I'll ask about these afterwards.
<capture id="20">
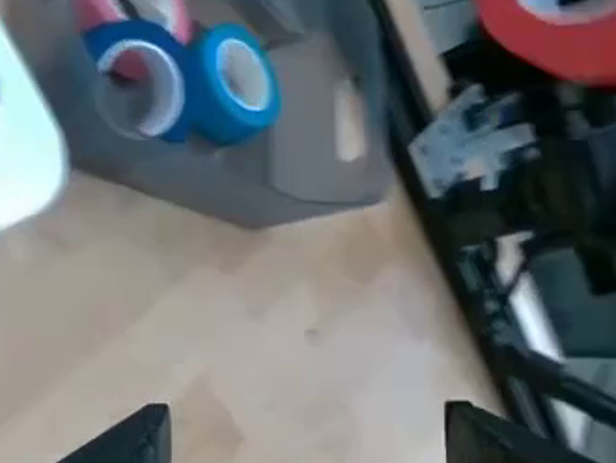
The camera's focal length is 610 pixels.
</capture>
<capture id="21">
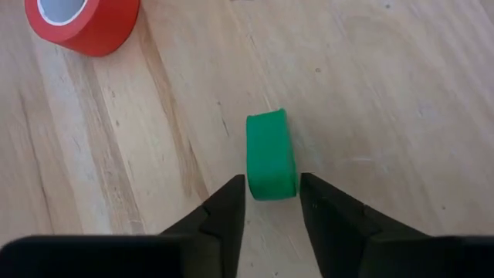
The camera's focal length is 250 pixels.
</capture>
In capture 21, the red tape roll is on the left.
